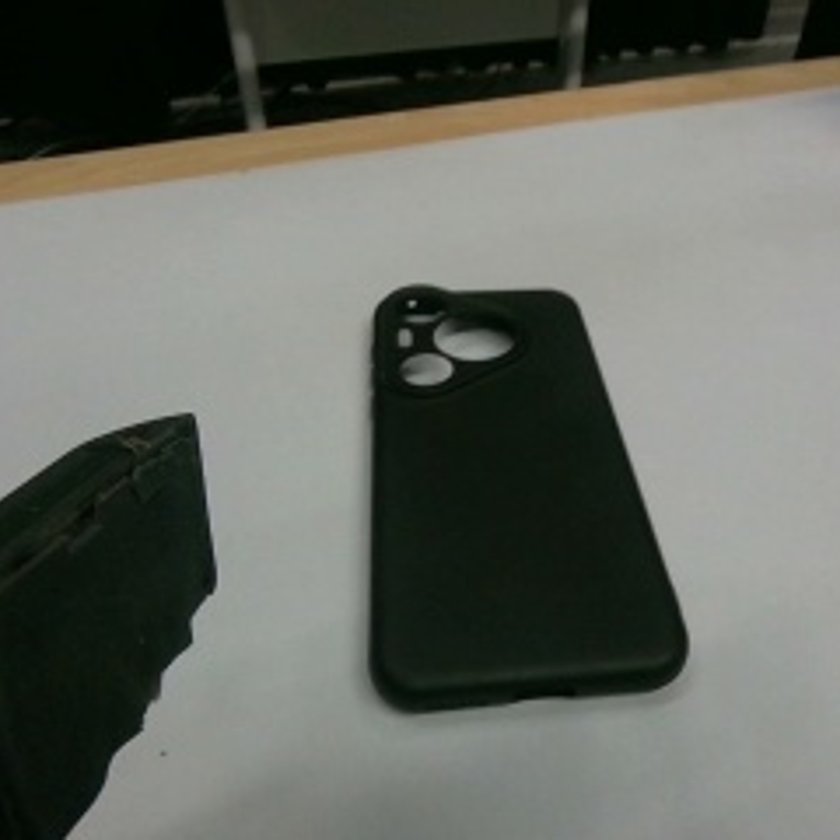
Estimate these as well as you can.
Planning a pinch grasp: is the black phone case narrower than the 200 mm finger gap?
Yes.
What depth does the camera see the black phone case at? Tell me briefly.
Approximately 193 mm.
